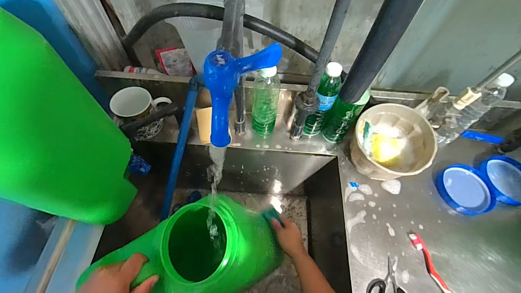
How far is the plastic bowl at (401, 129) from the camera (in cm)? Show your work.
Edges: (349, 143), (437, 143)
Physical size ≈ 20.6 cm
Size in pixels = 437 - 349 = 88 px
Focal length ≈ 230 px
Depth = focal length × physical size / size in pixels = 230 × 20.6 / 88 = 53.8 cm
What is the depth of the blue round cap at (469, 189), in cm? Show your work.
Edges: (438, 192), (494, 192)
Physical size ≈ 13.4 cm
Size in pixels = 494 - 438 = 56 px
Depth = focal length × physical size / size in pixels = 230 × 13.4 / 56 = 55.0 cm
